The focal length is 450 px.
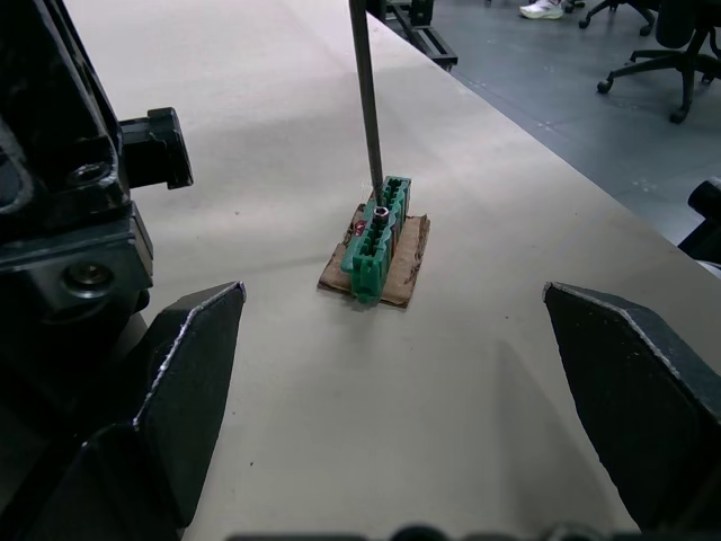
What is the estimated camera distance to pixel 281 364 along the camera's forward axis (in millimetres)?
114

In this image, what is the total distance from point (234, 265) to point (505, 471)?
0.096m

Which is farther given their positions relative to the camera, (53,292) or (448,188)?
(448,188)

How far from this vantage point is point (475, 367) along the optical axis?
11.2cm

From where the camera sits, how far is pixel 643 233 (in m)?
0.152

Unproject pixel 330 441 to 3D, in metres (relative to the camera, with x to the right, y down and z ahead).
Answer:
(-0.007, 0.038, 0.099)

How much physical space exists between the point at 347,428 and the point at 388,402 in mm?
12

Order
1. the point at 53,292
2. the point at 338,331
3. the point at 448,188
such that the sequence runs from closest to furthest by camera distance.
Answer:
the point at 53,292, the point at 338,331, the point at 448,188

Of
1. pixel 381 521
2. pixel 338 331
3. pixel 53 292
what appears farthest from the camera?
pixel 338 331

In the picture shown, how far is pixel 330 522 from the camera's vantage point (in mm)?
87

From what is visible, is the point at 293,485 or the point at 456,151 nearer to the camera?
the point at 293,485

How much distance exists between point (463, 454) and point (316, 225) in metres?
0.089

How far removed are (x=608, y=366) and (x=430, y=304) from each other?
0.188 feet

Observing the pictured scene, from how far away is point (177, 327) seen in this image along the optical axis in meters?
0.072

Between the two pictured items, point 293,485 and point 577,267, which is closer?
point 293,485

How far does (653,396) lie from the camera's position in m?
0.065

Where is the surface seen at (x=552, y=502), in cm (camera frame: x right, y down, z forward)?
(3.9, 4.7, 8.9)

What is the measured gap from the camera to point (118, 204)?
0.062 m

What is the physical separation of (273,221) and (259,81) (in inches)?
5.26

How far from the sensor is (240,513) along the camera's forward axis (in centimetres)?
8.8

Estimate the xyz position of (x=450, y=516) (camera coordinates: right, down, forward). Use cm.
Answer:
(1.8, 4.9, 8.7)

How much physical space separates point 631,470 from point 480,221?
100mm

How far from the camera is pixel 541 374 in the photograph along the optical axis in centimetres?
11.1
